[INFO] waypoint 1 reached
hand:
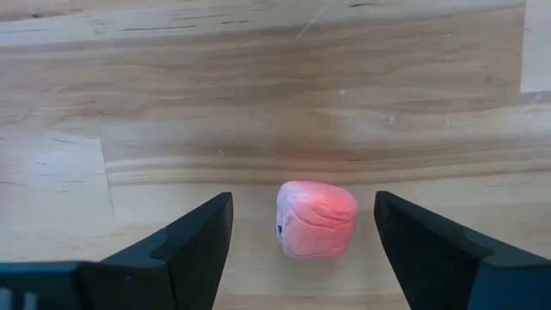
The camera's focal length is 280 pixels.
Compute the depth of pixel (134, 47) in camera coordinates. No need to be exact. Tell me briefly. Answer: Approximately 11 centimeters.
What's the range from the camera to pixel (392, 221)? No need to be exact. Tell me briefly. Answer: Roughly 9 centimeters from the viewpoint.
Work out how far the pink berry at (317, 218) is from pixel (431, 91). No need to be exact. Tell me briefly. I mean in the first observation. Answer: Just about 6 centimeters.
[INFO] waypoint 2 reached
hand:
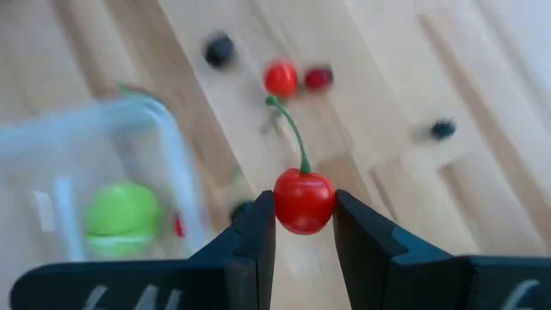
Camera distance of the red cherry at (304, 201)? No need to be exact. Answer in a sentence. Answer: Its depth is about 9 centimeters.
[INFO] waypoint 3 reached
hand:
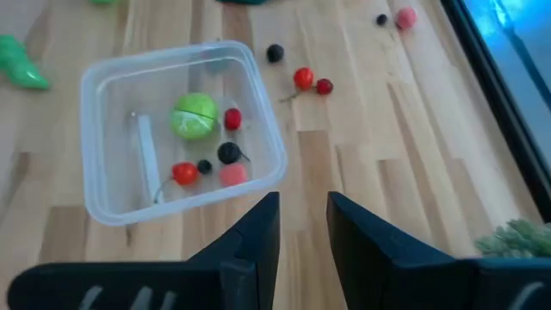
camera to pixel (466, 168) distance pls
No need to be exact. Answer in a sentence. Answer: The camera is 34 centimeters from pixel (466, 168).
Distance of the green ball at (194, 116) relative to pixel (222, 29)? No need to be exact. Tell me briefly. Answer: About 17 centimeters apart.
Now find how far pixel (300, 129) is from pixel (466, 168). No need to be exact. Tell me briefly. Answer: About 21 centimeters.
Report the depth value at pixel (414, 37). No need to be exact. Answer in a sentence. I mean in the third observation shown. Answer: Its depth is about 42 centimeters.
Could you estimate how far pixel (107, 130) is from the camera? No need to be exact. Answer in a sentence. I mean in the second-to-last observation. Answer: Pixel (107, 130) sits about 23 centimeters away.
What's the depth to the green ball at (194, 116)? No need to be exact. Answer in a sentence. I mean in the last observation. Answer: The green ball at (194, 116) sits about 29 centimeters away.
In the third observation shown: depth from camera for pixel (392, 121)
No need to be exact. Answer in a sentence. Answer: It's 36 centimeters away.
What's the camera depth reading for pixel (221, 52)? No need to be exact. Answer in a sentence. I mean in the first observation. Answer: It's about 11 centimeters away.
